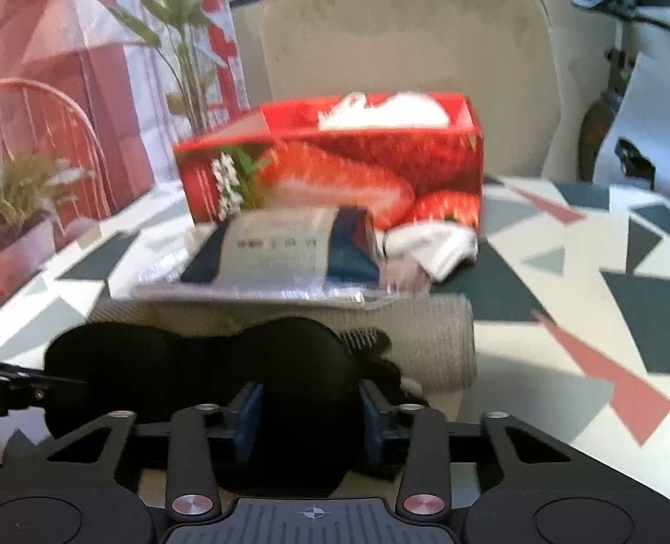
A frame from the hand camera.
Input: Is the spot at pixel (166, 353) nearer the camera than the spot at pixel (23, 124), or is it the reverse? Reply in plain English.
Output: Comparing the spot at pixel (166, 353) and the spot at pixel (23, 124), the smaller distance from the camera belongs to the spot at pixel (166, 353).
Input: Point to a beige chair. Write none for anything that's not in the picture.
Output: (406, 34)
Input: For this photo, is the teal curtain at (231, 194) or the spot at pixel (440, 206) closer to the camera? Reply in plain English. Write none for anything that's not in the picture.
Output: none
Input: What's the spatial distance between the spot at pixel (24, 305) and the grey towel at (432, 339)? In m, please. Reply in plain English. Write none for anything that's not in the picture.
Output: Measured point to point, the spot at pixel (24, 305) and the grey towel at (432, 339) are 0.493 m apart.
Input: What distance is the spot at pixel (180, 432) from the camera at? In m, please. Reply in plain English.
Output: The range from the camera to the spot at pixel (180, 432) is 0.074 m.
